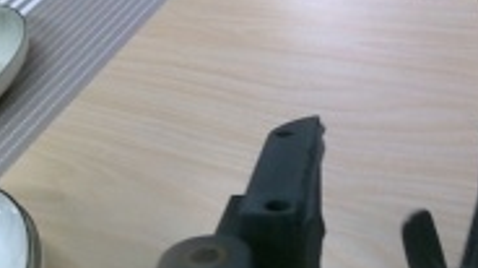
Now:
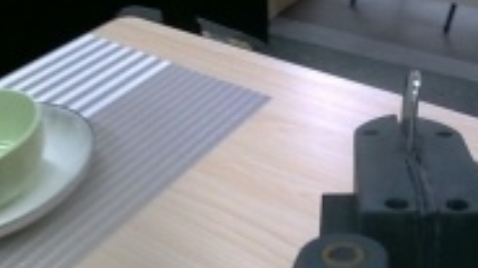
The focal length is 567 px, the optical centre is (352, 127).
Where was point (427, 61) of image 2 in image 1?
out of view
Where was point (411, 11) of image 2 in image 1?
out of view
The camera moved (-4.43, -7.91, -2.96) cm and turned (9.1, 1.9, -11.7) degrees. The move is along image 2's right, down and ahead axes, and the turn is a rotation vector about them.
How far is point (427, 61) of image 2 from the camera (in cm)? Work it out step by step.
In image 1: out of view, so can't triangulate
Estimated depth ≈ 193.8 cm
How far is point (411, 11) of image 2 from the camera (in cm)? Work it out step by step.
In image 1: out of view, so can't triangulate
Estimated depth ≈ 222.4 cm
